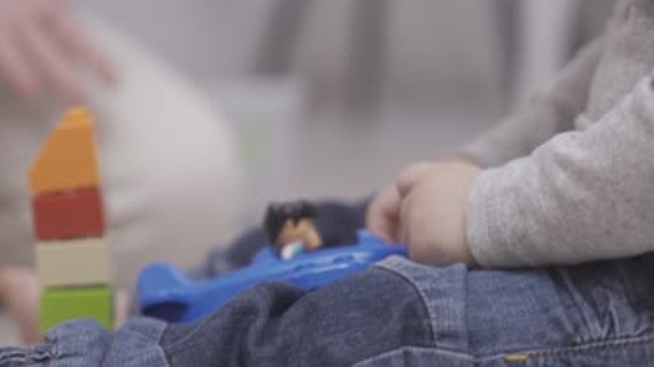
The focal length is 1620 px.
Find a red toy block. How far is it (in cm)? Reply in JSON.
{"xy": [68, 215], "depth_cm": 73.9}
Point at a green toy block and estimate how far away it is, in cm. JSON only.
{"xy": [76, 306], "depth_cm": 75.7}
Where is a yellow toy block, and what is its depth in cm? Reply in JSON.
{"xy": [66, 157], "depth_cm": 72.7}
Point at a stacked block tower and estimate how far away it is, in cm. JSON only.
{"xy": [70, 225], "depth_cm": 74.2}
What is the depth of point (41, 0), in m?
1.105
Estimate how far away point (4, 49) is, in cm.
106.6
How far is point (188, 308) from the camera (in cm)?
75.0
